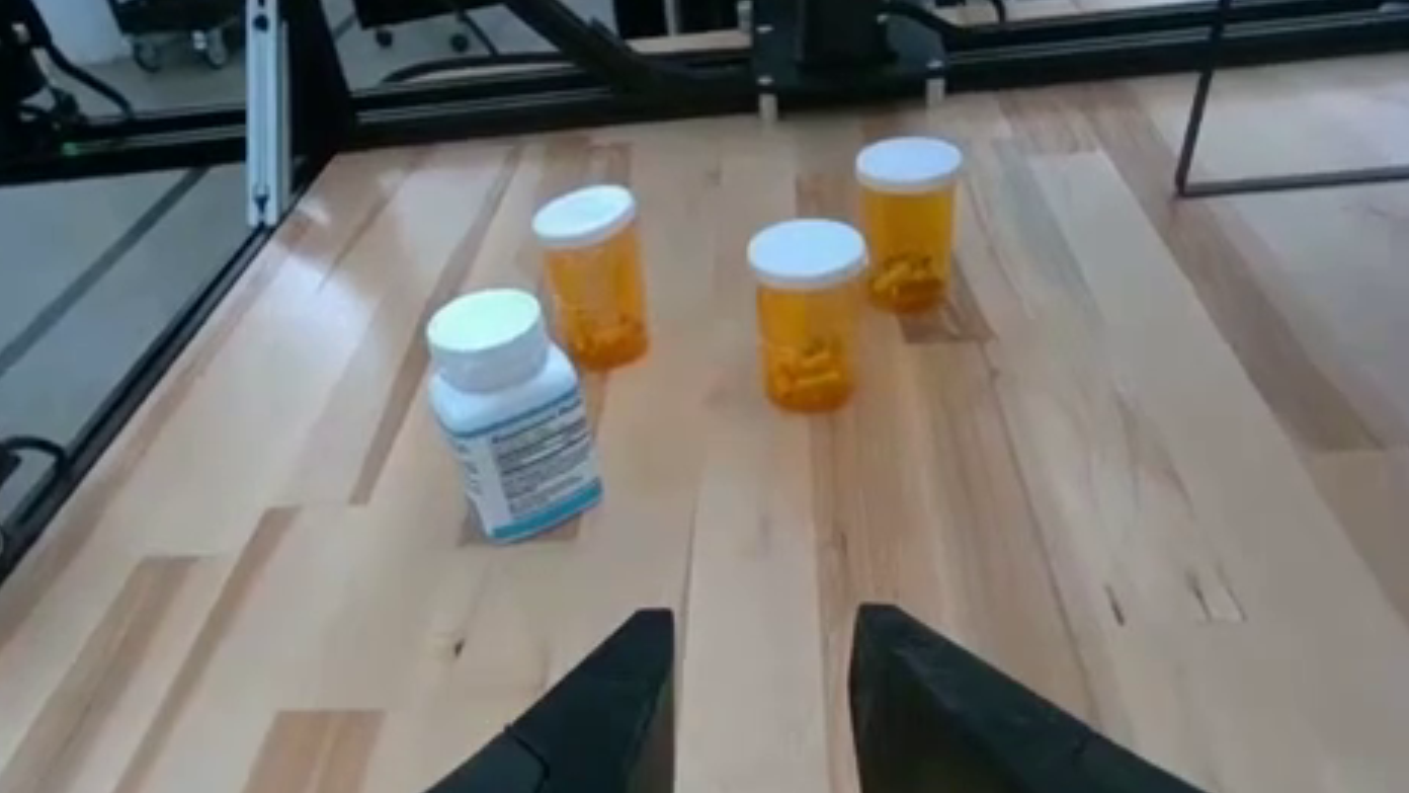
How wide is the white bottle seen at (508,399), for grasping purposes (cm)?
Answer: 4.9 centimeters
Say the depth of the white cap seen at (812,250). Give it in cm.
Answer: 37.4 centimeters
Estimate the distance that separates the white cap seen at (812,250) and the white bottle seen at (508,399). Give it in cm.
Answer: 13.0 centimeters
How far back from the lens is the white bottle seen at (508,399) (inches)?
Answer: 13.1 inches
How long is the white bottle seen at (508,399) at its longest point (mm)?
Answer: 88 millimeters
